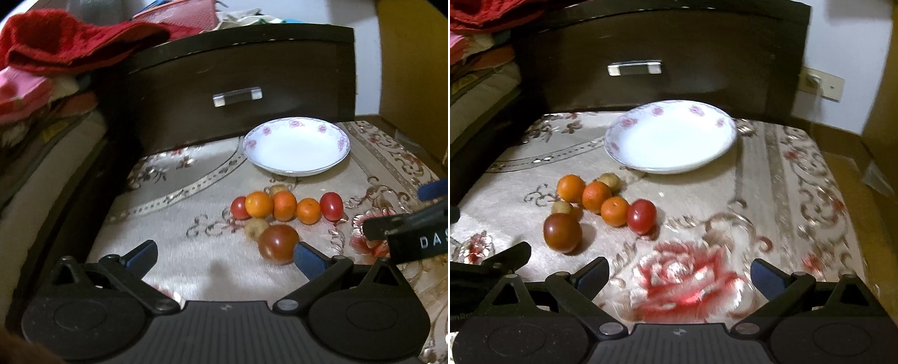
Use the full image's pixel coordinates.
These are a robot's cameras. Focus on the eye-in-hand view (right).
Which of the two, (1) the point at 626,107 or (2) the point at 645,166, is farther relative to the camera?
(1) the point at 626,107

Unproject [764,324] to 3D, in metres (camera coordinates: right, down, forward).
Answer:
(0.025, 0.039, 0.052)

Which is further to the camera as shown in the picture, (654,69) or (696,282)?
(654,69)

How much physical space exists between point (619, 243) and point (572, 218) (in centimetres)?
5.3

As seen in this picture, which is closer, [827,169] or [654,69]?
[827,169]

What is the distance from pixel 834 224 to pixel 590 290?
0.817 ft

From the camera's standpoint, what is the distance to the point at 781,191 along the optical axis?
254 millimetres

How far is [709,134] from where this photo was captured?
0.329 m

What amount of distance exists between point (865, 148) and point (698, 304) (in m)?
0.863

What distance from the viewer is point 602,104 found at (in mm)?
421

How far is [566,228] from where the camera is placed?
7.81 inches

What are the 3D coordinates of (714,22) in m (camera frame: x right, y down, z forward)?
(0.057, -0.240, 0.283)

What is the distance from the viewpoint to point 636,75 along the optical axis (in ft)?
1.210

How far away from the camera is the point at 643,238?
222 millimetres

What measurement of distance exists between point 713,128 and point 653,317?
0.265m

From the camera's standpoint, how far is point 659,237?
222mm

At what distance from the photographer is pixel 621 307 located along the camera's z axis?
0.170m
